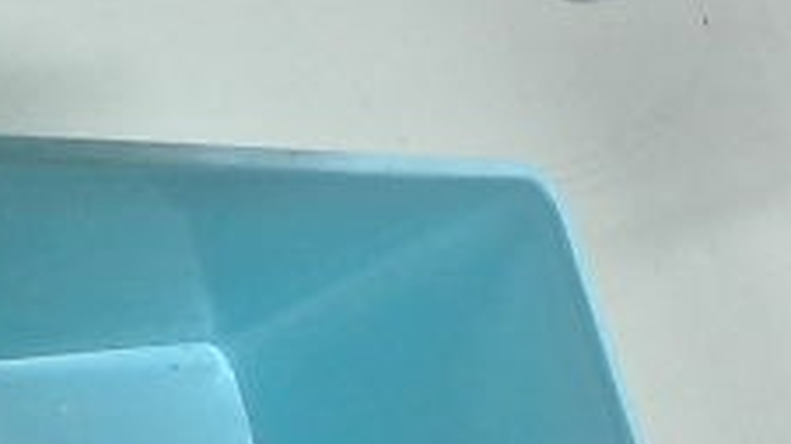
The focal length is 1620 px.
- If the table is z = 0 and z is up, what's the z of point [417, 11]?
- 0.0 cm
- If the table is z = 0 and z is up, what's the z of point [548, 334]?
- 11.0 cm
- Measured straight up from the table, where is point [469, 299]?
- 9.2 cm
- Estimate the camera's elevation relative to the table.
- 27.0 cm
